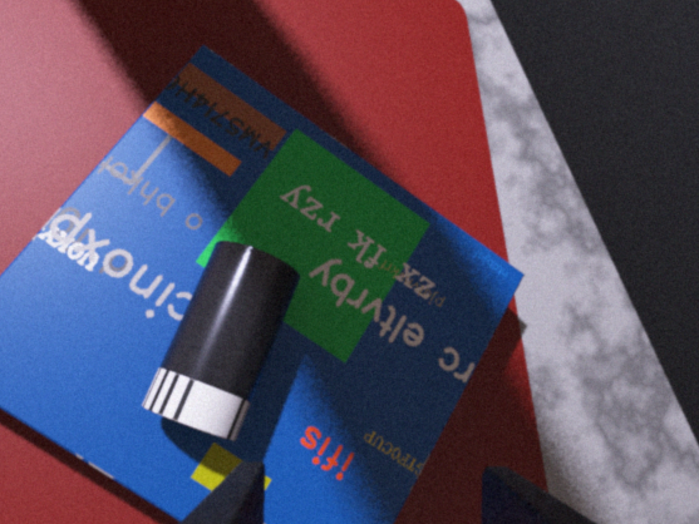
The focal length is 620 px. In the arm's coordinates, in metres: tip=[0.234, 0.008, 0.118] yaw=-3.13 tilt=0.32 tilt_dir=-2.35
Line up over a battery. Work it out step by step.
Battery: pixel (224, 340)
Where the gripper would land: (291, 456)
Error right in the image: about -0.030 m
Error up in the image: about 0.039 m
Image right, in the arm's axes = (cos(yaw), sin(yaw)) = (cos(-3.13), sin(-3.13)) = (-1.000, -0.012)
Image up, in the arm's axes = (-sin(yaw), cos(yaw)) = (0.012, -1.000)
Move = error right * image right + error up * image up = -0.030 * (-1.000, -0.012) + 0.039 * (0.012, -1.000) = (0.030, -0.039) m
Target = tip + move = (0.234, 0.008) + (0.030, -0.039) = (0.264, -0.031) m
Length of the move = sqrt(0.030^2 + (-0.039)^2) = 0.049 m
Lined up already (within 0.02 m)? 0.049 >= 0.02, so no
